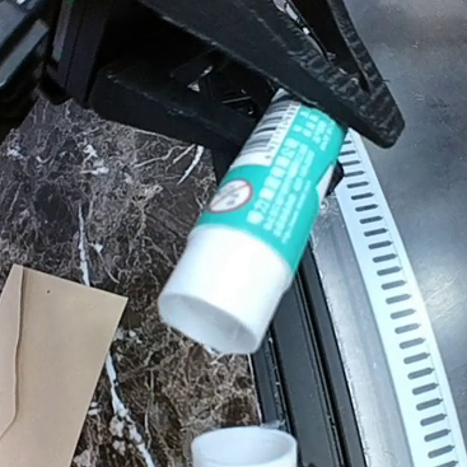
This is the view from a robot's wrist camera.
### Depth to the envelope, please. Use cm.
~30.2 cm

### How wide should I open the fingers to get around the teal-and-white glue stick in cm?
~2.1 cm

